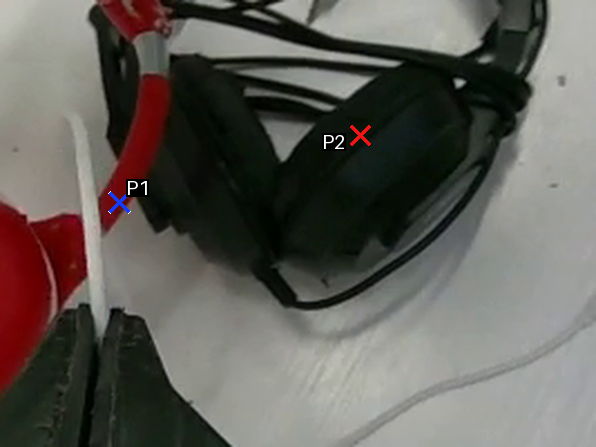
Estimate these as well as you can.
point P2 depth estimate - 310mm.
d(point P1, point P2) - 86mm.
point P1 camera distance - 289mm.
